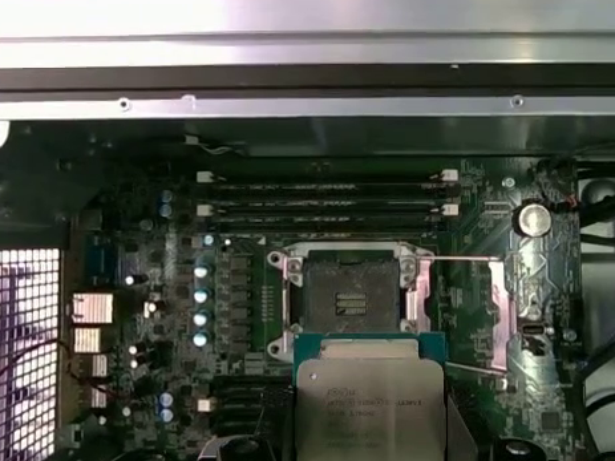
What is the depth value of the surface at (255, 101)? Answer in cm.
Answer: Its depth is about 18.3 centimetres.
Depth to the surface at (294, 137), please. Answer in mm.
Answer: Roughly 285 millimetres from the viewpoint.
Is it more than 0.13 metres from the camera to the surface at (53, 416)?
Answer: Yes.
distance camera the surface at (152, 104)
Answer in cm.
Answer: Looks like 18.6 centimetres.
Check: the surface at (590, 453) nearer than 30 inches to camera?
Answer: Yes.
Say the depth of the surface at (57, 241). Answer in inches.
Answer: 11.8 inches from the camera.
